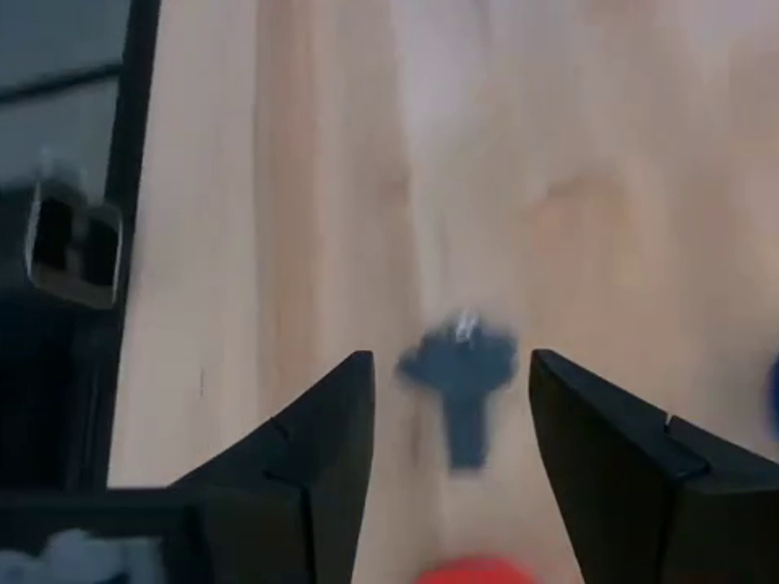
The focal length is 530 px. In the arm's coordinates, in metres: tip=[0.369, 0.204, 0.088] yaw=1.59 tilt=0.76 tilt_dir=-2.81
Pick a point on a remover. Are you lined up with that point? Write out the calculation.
Remover: pixel (456, 382)
Where the gripper would land, going straight down: (515, 425)
Gap right in the picture ≈ -0.014 m
Gap up in the picture ≈ 0.009 m
Picture right, in the arm's axes = (cos(yaw), sin(yaw)) = (cos(1.59), sin(1.59)) = (-0.019, 1.000)
Picture up, in the arm's axes = (-sin(yaw), cos(yaw)) = (-1.000, -0.019)
Move = gap right * picture right + gap up * picture up = -0.014 * (-0.019, 1.000) + 0.009 * (-1.000, -0.019) = (-0.009, -0.014) m
New position = tip + move = (0.369, 0.204) + (-0.009, -0.014) = (0.360, 0.190) m
Distance to move = sqrt((-0.009)^2 + (-0.014)^2) = 0.017 m
Lined up (within 0.02 m)? 0.017 < 0.02, so yes
